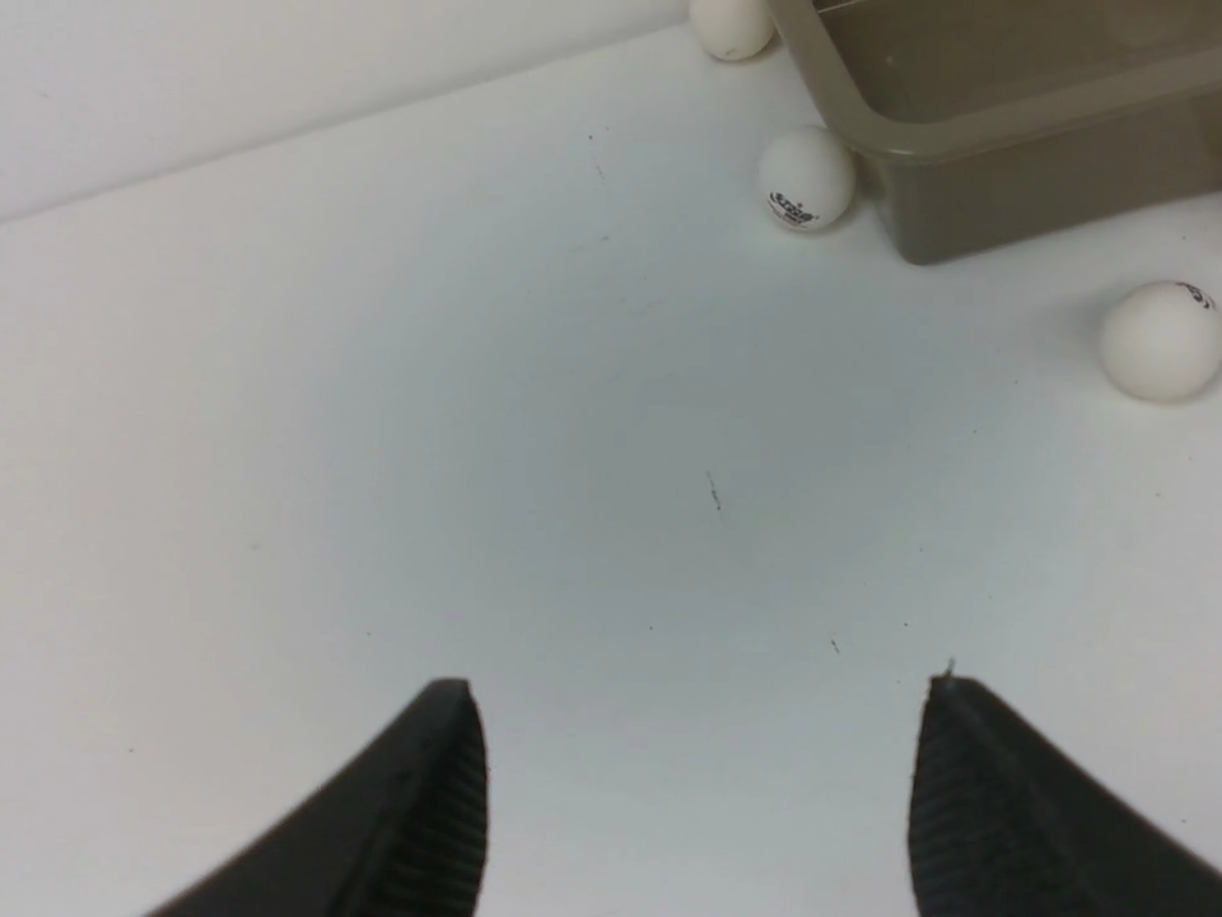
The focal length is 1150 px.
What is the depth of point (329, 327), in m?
0.47
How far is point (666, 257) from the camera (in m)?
0.47
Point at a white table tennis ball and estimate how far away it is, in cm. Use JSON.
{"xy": [1162, 341], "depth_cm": 37.8}
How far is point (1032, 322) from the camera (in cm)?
43.0
